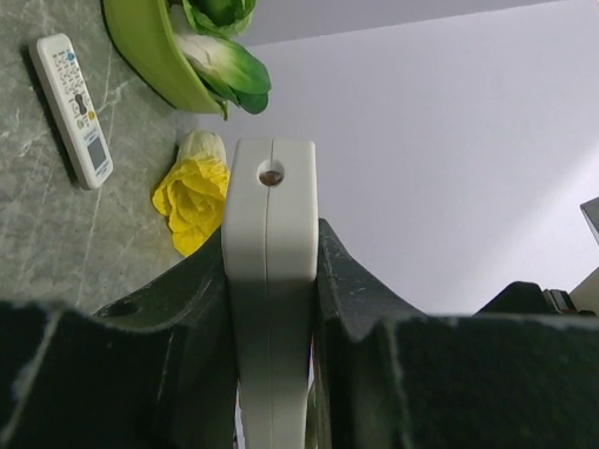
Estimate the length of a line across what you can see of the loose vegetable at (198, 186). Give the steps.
Real span ~ 15.9 cm
Edges: (172, 232), (223, 145)
Apparent span = sqrt((223 - 172)**2 + (232 - 145)**2) = 101 px
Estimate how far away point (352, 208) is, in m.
0.90
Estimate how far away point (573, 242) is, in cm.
88.2
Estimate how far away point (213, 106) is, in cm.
70.9
